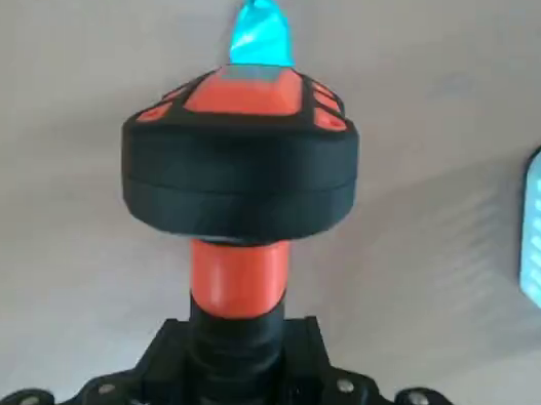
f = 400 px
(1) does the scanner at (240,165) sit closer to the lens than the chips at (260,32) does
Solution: yep
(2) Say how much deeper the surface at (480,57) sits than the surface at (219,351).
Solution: 20.6 cm
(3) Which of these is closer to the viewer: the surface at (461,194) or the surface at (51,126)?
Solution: the surface at (51,126)
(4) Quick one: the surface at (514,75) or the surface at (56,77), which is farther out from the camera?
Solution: the surface at (514,75)
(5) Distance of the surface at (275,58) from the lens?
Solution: 23.3 cm
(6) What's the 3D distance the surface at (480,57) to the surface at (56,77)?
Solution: 30.9 cm
